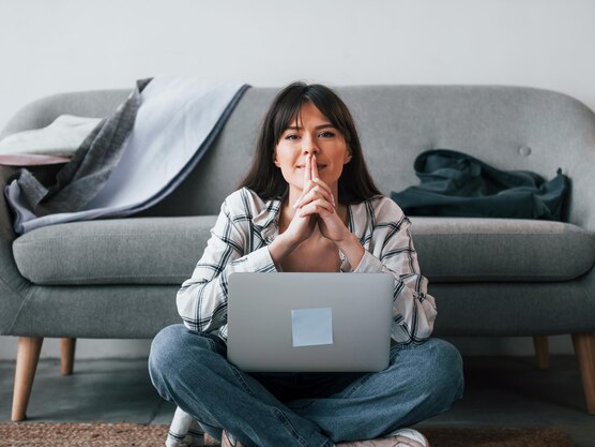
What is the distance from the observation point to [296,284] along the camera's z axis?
1.50m

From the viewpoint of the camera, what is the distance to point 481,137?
272cm

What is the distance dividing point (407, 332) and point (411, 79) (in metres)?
1.53

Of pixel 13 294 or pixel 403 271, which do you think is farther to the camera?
pixel 13 294

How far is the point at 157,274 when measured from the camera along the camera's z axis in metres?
2.17

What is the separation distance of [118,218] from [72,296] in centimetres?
36

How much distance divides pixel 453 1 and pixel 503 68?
28 cm

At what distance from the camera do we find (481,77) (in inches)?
117

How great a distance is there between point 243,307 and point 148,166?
119cm

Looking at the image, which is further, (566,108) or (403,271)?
(566,108)

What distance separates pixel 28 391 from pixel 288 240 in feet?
3.13

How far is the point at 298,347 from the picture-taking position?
5.05 feet

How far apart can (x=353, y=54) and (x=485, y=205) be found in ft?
2.71

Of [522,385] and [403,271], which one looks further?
[522,385]

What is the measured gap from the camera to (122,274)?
2173 millimetres

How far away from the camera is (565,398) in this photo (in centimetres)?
234

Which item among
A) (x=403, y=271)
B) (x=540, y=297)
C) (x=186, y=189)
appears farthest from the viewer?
(x=186, y=189)

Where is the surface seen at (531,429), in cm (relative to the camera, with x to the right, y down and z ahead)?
(54, 47, 202)

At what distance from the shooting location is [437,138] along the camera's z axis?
8.94 feet

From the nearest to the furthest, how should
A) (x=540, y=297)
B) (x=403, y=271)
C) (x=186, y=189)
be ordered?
1. (x=403, y=271)
2. (x=540, y=297)
3. (x=186, y=189)

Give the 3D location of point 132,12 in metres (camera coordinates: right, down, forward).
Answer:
(-0.56, -0.71, 2.99)

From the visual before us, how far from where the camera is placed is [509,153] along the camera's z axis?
2.72 metres

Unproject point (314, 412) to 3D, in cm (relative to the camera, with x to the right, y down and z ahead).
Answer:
(3, 35, 166)
